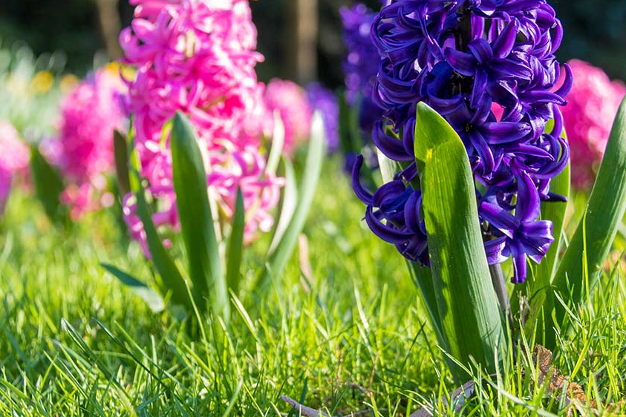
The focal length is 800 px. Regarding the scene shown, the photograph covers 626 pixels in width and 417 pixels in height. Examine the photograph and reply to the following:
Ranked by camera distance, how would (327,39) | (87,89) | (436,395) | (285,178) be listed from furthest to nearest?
(327,39), (87,89), (285,178), (436,395)

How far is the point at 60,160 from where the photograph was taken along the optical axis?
12.2ft

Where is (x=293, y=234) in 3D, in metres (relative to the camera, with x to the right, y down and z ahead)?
(-0.05, 0.07, 1.99)

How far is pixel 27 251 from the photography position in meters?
3.03

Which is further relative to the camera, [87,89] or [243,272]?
[87,89]

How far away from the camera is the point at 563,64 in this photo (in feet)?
4.17

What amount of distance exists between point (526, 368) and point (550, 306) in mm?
126

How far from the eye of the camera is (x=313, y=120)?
221 cm

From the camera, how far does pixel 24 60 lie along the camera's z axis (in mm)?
7343

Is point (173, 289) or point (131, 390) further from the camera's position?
point (173, 289)

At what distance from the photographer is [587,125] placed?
334cm

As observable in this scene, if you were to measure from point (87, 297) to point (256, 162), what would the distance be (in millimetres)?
537

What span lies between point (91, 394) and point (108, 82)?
8.35 ft

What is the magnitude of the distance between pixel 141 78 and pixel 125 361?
655 mm

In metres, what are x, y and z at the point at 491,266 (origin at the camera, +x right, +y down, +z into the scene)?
(0.30, 0.10, 1.33)

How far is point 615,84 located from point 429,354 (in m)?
3.57

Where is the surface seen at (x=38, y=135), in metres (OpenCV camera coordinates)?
(-1.77, -0.47, 5.26)

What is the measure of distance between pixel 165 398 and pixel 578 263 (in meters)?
0.77

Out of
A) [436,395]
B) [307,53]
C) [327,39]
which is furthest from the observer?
[327,39]

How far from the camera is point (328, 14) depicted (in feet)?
52.7

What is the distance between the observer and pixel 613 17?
47.9ft

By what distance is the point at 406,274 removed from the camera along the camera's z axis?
231 centimetres

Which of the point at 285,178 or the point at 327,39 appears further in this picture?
the point at 327,39
